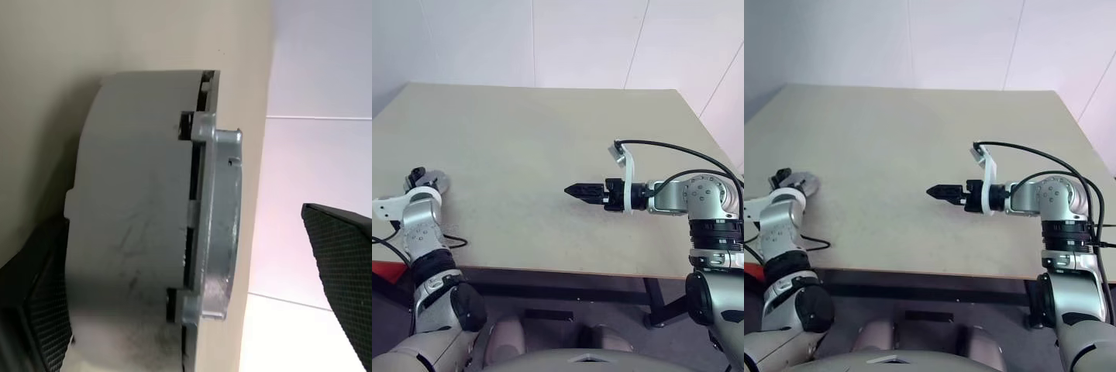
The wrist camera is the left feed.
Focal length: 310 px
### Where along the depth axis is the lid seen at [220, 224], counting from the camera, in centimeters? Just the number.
7.4

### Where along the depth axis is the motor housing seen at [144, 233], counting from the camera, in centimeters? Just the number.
6.6

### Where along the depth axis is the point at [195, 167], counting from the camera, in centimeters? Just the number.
7.0

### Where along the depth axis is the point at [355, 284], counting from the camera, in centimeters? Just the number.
7.6

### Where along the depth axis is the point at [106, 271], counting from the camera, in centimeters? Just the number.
6.6

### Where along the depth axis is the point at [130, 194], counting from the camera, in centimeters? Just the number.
6.8

